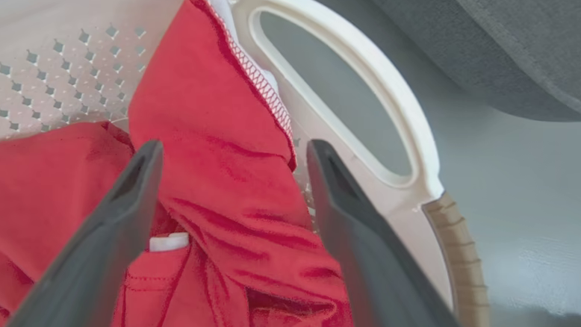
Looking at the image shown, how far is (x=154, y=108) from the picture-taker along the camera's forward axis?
0.146 metres

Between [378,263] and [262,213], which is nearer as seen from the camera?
[378,263]

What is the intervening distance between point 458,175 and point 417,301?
354mm

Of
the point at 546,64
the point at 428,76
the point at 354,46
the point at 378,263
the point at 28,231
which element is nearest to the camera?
the point at 378,263

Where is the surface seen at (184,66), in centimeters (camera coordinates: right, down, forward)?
(-4.3, -4.0, 14.3)

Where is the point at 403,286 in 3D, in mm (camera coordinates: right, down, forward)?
(22, 24, 75)

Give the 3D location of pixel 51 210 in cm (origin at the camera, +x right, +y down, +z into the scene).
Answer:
(-12.1, 2.5, 16.9)

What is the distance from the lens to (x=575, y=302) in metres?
0.414

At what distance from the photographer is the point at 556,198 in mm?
447

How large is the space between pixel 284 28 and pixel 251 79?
0.222 meters

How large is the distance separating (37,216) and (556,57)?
0.325 m

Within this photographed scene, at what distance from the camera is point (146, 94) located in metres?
0.147

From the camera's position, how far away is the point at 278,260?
0.145 m

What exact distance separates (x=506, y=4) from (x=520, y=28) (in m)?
0.019

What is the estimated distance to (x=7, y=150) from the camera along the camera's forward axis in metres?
0.172

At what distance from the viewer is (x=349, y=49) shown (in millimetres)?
137

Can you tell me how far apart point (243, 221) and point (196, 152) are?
3.4cm

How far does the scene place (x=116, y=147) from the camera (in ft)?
0.659

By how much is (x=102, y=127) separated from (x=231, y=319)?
13.8 cm

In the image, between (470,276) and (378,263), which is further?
(470,276)

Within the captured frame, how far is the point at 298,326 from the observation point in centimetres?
14.7

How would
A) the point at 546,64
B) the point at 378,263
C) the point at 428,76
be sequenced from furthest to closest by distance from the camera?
the point at 428,76 > the point at 546,64 > the point at 378,263

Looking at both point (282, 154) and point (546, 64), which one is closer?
point (282, 154)
